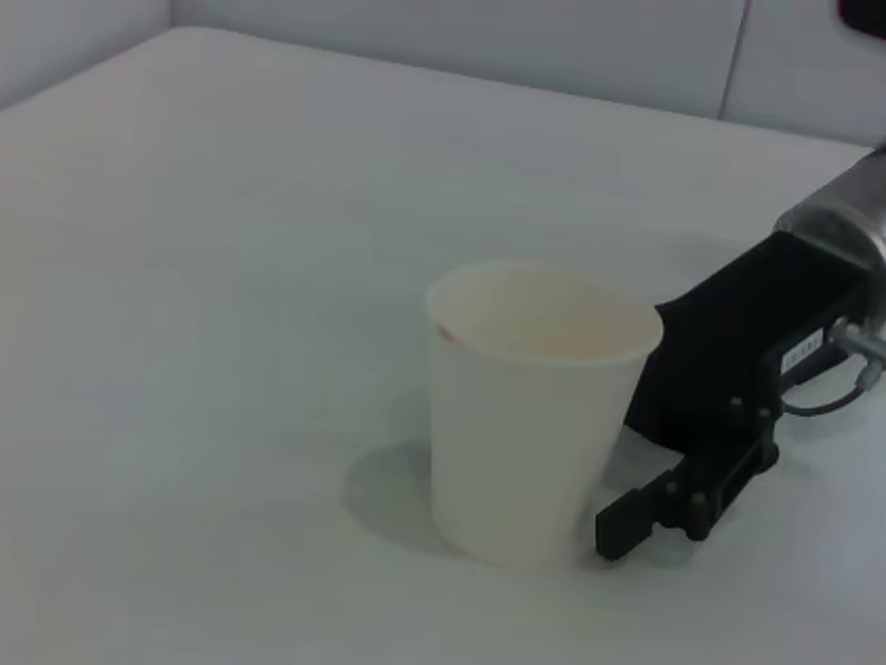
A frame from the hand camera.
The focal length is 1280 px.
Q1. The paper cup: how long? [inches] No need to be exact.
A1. Looks like 4 inches.

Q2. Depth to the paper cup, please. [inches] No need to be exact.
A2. I'd say 15 inches.

